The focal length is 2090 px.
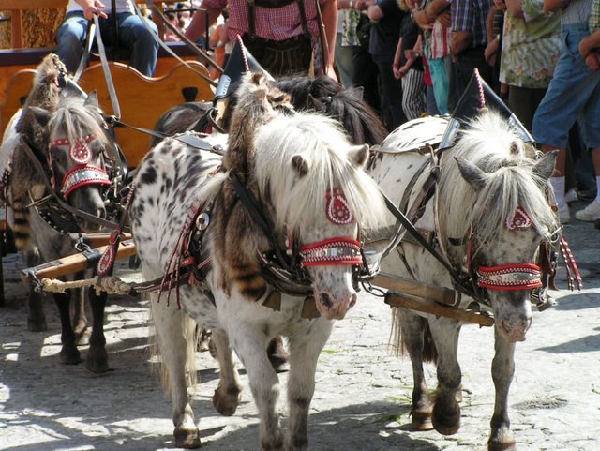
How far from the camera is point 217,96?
1148cm

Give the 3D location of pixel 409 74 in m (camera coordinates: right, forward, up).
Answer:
(1.07, 20.45, 1.47)

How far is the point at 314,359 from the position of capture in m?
8.84

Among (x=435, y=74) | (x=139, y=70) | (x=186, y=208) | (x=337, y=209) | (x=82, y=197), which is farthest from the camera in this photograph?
(x=435, y=74)

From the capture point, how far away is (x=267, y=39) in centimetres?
1410

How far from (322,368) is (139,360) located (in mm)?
1462

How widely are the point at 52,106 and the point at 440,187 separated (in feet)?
13.3

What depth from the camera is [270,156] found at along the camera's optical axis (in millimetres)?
8016

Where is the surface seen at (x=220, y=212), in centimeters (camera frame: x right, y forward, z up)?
(-32, 856, 5)

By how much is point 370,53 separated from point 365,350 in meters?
9.93

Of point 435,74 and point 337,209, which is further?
point 435,74

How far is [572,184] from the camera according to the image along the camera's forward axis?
18.8 meters

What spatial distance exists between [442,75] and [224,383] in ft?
28.9

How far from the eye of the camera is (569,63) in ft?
53.1

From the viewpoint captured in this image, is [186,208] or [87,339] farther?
[87,339]

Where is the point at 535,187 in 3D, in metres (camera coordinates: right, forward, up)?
(0.96, 8.54, 0.15)

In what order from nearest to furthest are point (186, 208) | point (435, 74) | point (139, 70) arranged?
point (186, 208), point (139, 70), point (435, 74)

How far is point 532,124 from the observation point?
16.8 meters

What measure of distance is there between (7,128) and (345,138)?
6.53 meters

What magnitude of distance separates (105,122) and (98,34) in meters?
1.12

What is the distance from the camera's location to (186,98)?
15266 millimetres

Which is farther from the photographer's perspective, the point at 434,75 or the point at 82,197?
the point at 434,75

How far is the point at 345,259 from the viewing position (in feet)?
25.1
